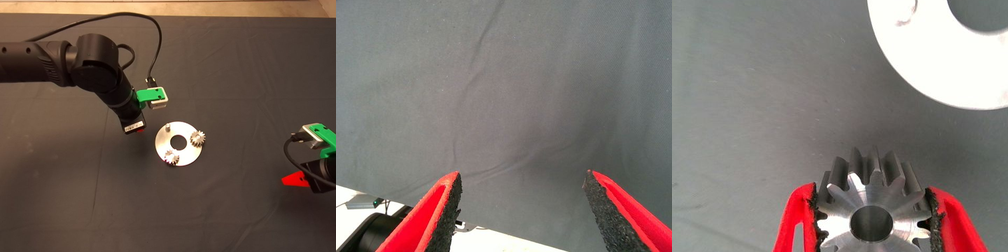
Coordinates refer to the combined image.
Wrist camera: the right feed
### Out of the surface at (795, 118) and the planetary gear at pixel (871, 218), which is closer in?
The planetary gear at pixel (871, 218) is the nearer one.

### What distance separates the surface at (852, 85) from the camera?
I'd estimate 0.167m.

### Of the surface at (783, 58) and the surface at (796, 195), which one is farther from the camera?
The surface at (783, 58) is further away.

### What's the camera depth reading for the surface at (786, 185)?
Looks like 0.186m.

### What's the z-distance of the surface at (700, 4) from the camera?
Depth: 0.164m.

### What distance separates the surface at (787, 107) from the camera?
I'd estimate 0.174m.

